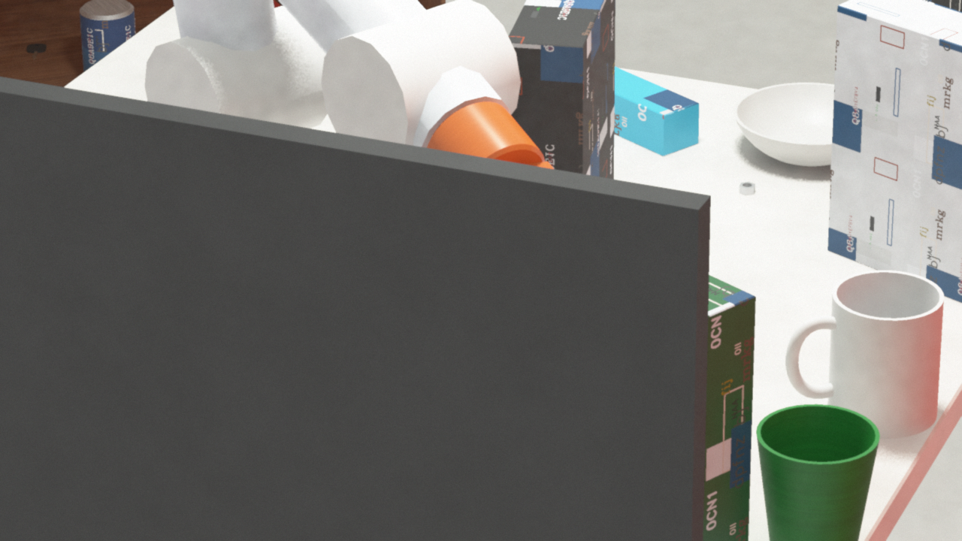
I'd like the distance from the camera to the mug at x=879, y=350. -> 2.39 meters
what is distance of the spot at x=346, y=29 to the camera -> 2.50 meters
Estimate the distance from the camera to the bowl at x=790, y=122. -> 2.93 meters
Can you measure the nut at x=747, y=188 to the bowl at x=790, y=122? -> 0.14 meters
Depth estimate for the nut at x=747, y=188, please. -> 2.81 meters
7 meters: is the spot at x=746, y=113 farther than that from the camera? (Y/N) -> N
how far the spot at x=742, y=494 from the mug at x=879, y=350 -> 0.22 meters
